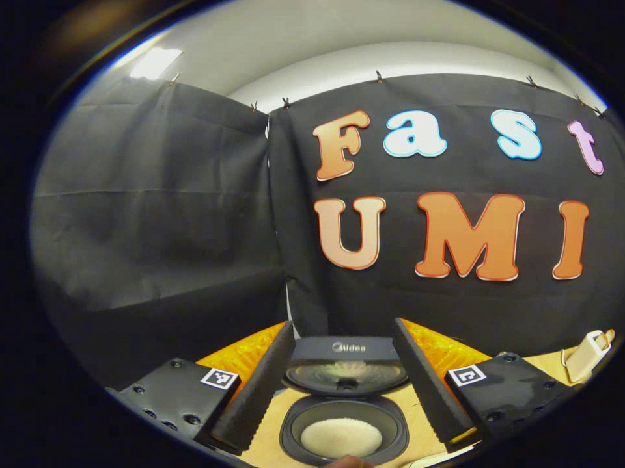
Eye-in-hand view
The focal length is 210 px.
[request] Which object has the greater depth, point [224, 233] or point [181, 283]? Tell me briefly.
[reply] point [224, 233]
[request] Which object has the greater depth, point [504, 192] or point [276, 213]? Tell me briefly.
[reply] point [276, 213]
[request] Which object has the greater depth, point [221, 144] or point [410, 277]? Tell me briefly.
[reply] point [221, 144]
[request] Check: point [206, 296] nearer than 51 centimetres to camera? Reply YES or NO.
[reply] NO
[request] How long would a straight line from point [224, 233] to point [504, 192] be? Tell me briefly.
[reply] ~102.1 centimetres
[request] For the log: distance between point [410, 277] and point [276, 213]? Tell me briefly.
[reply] The distance is about 73.9 centimetres.
